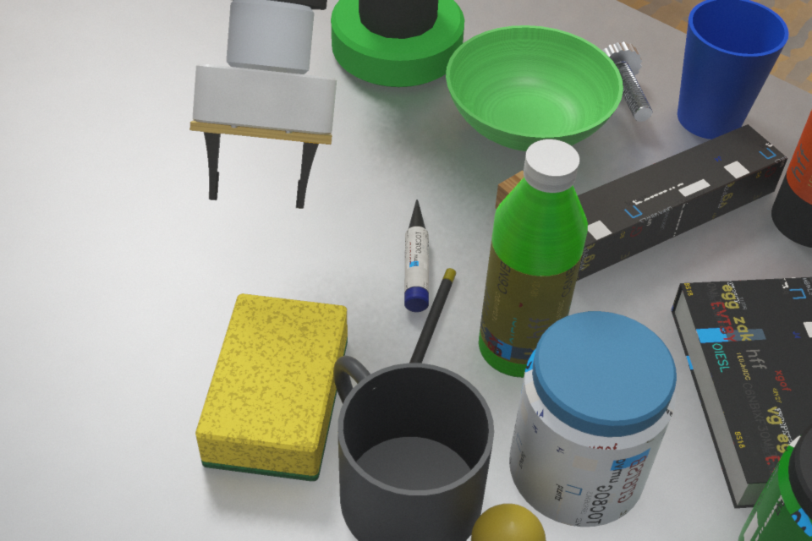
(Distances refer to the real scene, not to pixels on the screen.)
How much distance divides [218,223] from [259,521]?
0.25 m

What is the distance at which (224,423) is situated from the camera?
64.0 centimetres

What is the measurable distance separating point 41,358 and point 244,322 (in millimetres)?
142

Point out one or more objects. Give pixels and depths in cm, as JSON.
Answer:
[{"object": "bowl", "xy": [533, 85], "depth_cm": 90.7}, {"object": "cup", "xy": [723, 73], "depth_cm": 81.9}]

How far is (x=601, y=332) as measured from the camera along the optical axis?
1.966 feet

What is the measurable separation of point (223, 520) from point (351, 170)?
0.31 m

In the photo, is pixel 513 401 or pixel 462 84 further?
pixel 462 84

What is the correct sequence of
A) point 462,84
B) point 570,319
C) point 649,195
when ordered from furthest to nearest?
1. point 462,84
2. point 649,195
3. point 570,319

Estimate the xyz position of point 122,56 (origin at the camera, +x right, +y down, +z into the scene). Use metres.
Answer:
(-0.244, -0.185, 0.927)

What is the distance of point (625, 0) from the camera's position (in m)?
2.14

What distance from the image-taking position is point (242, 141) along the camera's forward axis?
2.820 feet

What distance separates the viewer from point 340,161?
847 mm

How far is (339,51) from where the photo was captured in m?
0.91

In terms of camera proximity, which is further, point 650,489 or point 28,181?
point 28,181

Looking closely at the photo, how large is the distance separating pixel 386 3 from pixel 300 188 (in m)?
0.25

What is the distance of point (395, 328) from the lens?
739 millimetres

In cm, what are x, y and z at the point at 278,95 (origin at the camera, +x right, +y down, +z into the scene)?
(-7.9, -10.8, 66.8)

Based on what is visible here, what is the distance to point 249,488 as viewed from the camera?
0.65m
